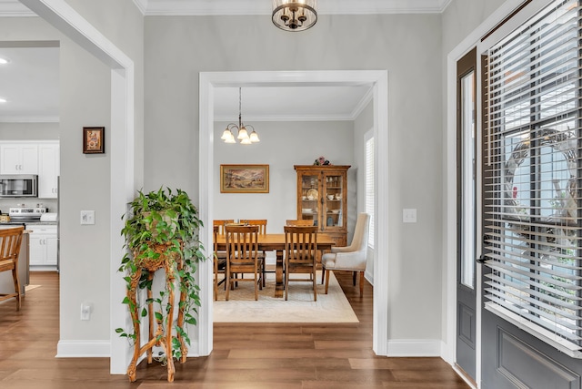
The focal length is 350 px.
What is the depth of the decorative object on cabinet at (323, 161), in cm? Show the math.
Edge pixels: (313, 163), (330, 162)
Actual size ≈ 31.3 cm
Apparent size = sqrt((330 - 313)^2 + (163 - 162)^2) = 17 px
Distance = focal length * actual size / apparent size = 350 * 31.3 / 17 = 644.4 cm
